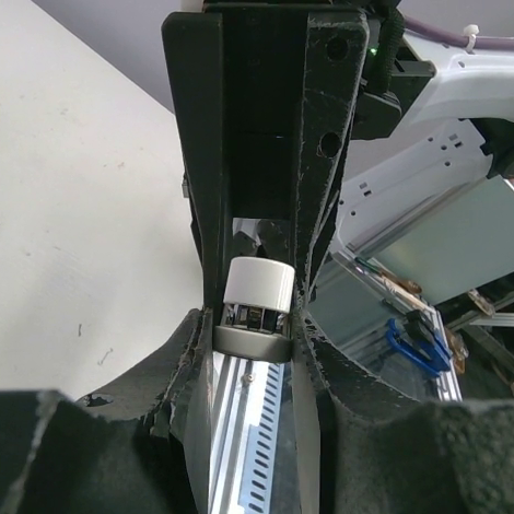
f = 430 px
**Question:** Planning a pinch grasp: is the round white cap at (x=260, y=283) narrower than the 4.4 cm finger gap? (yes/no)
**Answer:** Yes.

